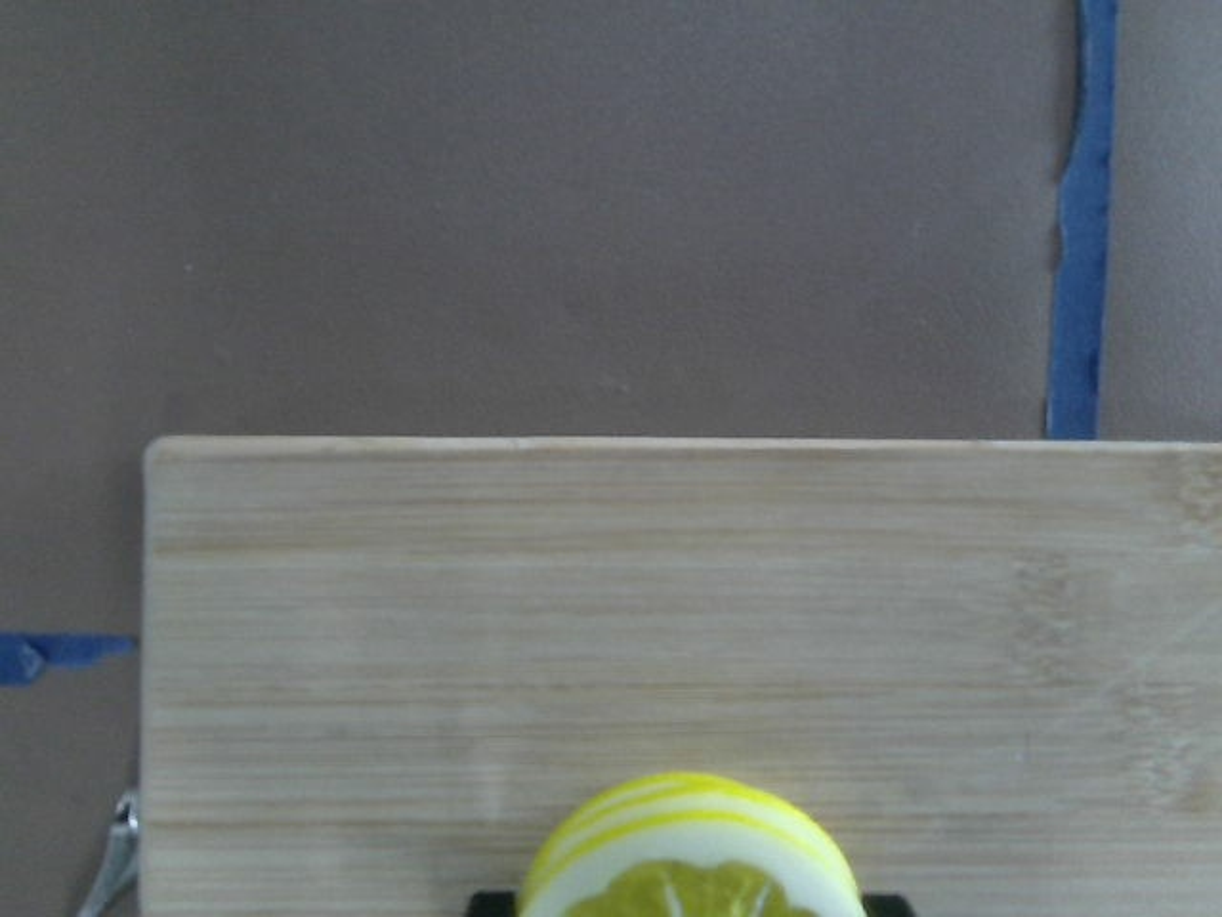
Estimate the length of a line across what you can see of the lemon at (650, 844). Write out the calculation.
True size ≈ 4.8 cm
Endpoints: (543, 844), (837, 844)
Apparent size = 837 - 543 = 294 px
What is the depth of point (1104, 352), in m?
0.17
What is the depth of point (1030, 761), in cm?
15.5
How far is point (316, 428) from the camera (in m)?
0.17
